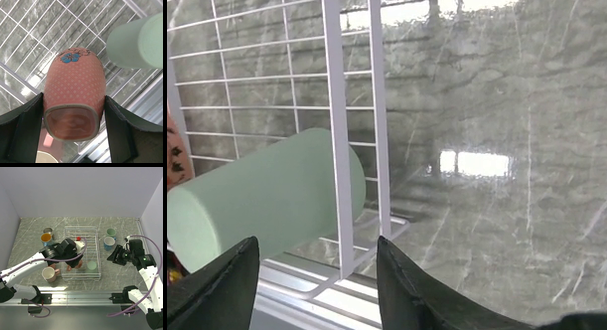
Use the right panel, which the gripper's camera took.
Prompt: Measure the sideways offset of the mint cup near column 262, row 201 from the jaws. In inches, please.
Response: Left by 1.4in.

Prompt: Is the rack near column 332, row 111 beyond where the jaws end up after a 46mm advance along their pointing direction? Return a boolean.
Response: True

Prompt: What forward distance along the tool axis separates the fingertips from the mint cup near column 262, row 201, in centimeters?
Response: 7.1cm.

